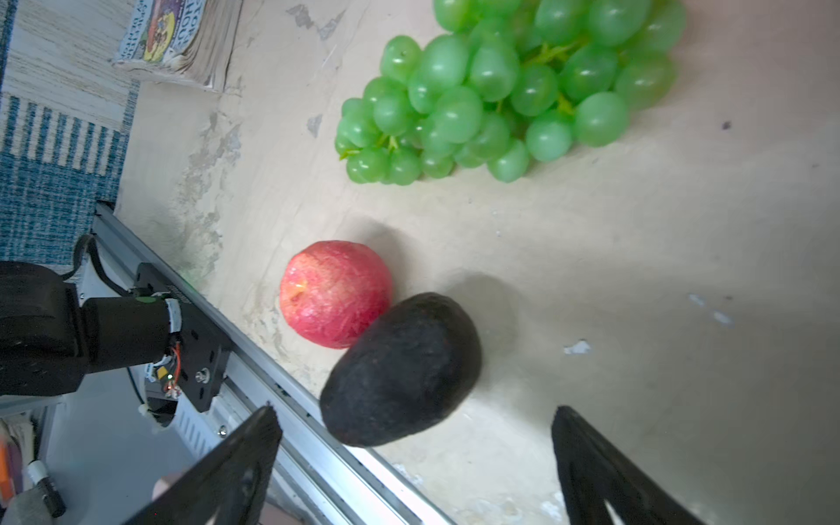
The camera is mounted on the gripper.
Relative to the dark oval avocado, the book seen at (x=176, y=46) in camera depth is farther.
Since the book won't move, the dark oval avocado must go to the left in the image to meet it.
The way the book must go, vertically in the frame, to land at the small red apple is down.
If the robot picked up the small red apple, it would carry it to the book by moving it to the left in the frame.
